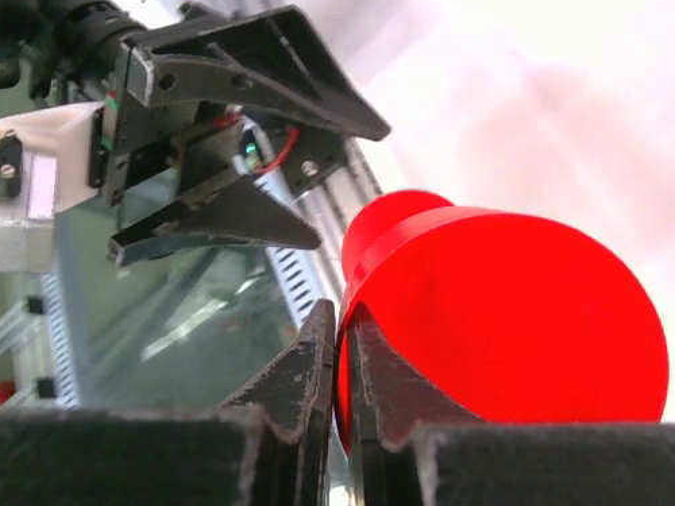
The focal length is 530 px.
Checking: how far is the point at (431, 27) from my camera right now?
476mm
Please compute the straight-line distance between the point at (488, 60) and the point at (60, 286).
628mm
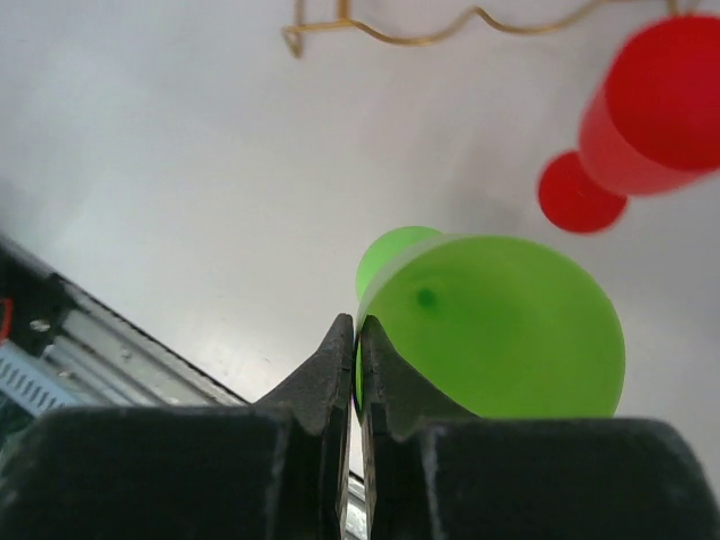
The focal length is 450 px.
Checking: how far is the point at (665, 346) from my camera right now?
357mm
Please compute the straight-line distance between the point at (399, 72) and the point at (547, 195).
178mm
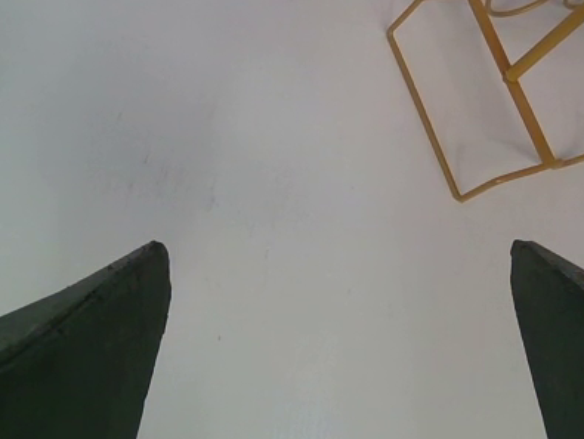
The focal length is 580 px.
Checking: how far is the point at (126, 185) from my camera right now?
356mm
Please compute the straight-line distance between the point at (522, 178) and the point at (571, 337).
374mm
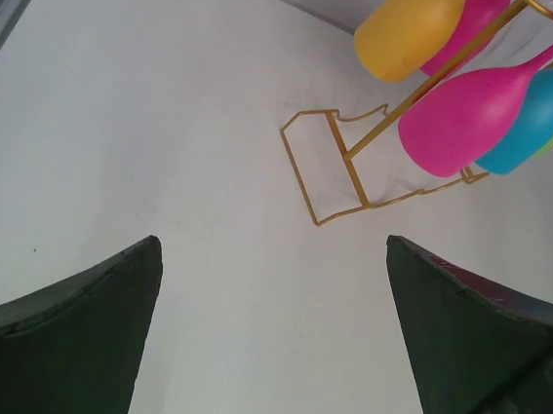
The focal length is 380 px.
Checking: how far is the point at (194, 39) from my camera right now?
547mm
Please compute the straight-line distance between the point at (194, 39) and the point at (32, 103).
236mm
